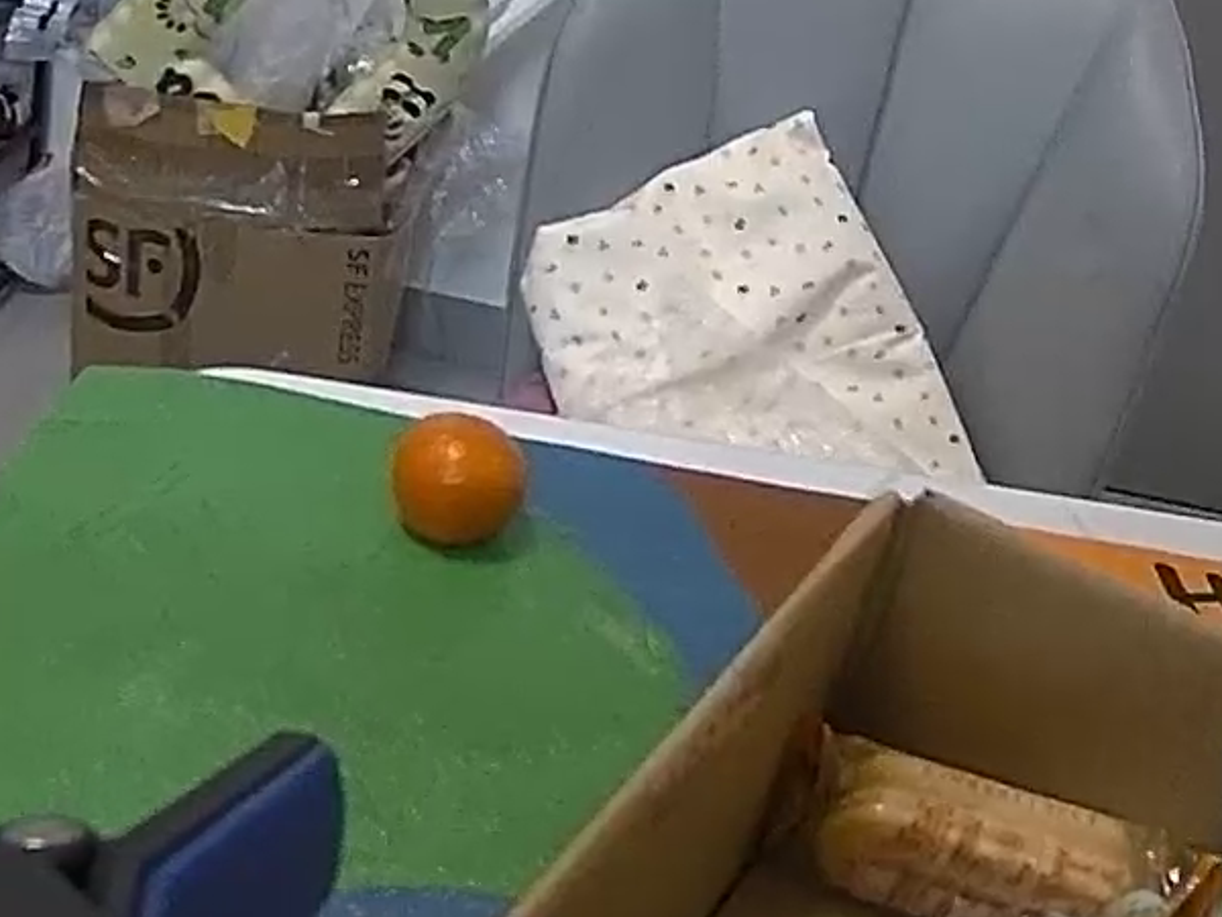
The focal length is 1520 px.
Where along the depth axis is the open cardboard box, counting from the camera?
=> 14.2in
Find the distance between the gold biscuit pack and the camera.
=> 13.4in
Of the grey chair and the orange, which lies nearer to the camera?
=> the orange
What gripper opening do I need for the orange?
=> 1.7in
